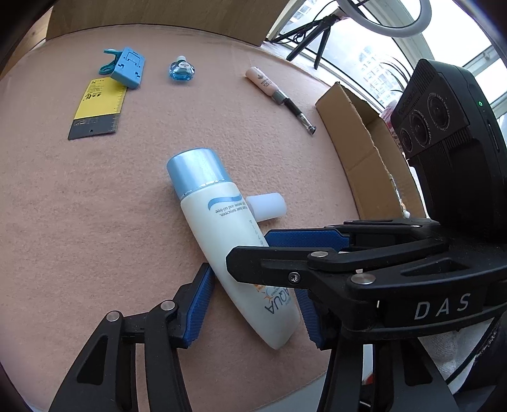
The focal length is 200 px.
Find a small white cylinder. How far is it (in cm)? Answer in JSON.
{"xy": [269, 206], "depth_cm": 15.5}
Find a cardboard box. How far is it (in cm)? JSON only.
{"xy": [364, 152], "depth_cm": 21.8}
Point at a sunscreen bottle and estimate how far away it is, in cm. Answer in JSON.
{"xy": [228, 241], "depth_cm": 10.6}
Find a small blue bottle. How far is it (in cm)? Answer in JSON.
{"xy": [181, 68], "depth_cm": 16.0}
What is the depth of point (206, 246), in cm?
10.9
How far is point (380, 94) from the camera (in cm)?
64.8
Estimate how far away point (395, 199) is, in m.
0.18
